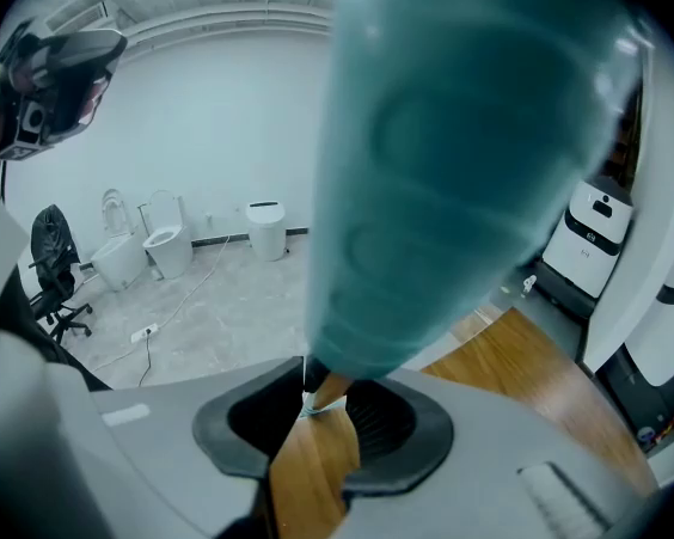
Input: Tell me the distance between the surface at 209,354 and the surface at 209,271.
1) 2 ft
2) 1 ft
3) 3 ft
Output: 3)
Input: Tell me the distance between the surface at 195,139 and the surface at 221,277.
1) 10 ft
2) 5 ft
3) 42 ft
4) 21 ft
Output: 2)
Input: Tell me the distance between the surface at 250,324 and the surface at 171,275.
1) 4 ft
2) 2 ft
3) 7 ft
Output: 1)
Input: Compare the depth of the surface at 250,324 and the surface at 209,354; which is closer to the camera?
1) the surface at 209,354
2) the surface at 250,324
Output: 1)
